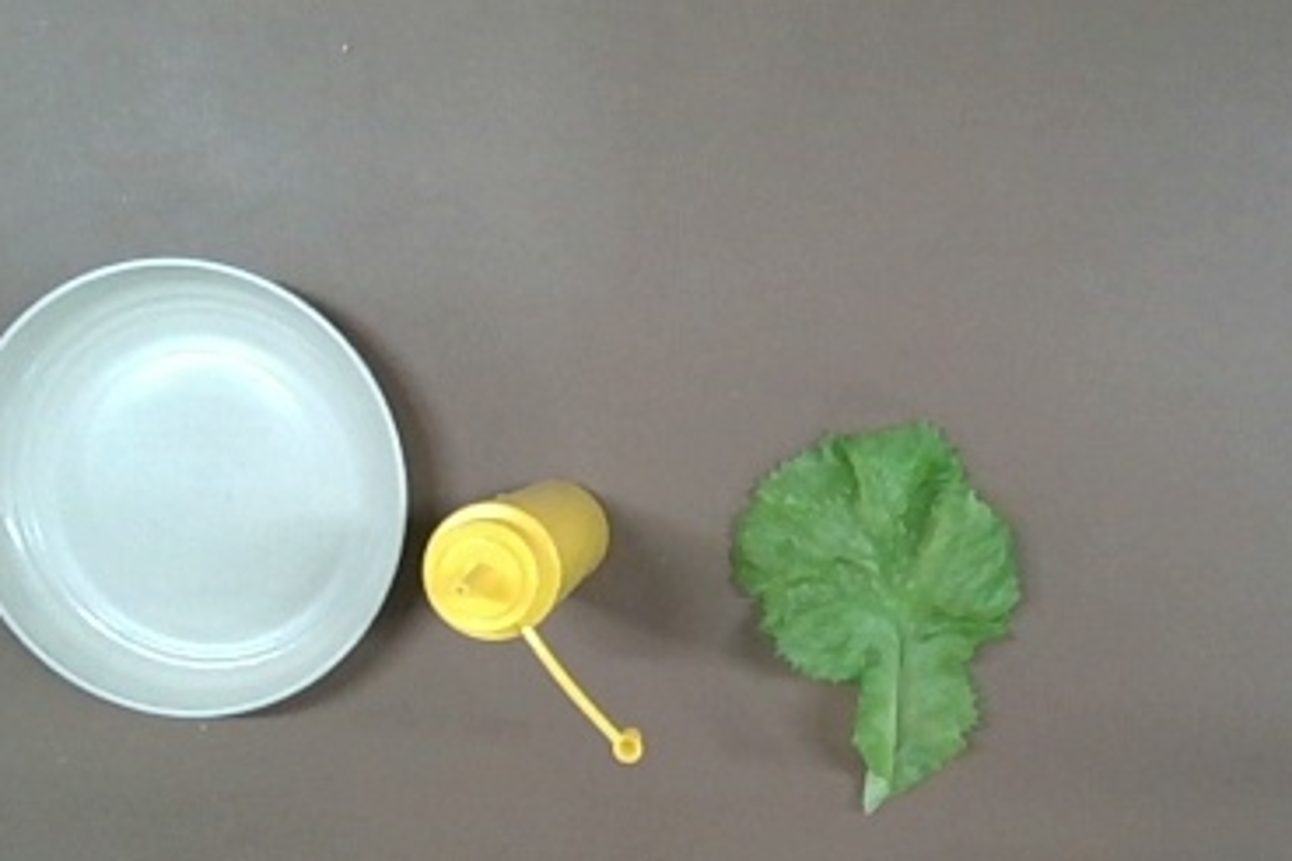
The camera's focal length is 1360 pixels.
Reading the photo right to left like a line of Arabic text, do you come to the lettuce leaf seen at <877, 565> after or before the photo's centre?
before

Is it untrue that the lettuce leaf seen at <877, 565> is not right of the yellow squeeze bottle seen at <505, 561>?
yes

